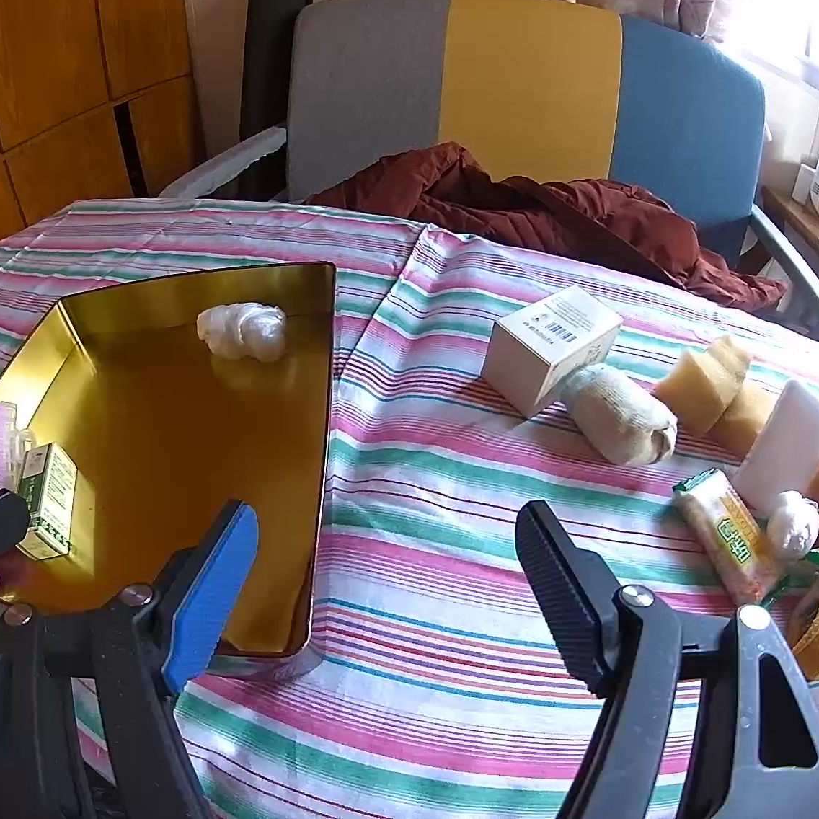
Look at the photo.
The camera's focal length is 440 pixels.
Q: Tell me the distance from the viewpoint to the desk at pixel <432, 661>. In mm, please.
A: It's 182 millimetres away.
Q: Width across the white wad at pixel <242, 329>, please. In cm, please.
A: Best guess: 4.2 centimetres.
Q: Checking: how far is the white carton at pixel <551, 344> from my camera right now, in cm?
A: The white carton at pixel <551, 344> sits about 26.6 centimetres away.
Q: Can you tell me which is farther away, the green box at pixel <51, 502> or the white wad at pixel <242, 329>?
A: That would be the white wad.
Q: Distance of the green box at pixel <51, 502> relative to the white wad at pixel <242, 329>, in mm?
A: 181 millimetres
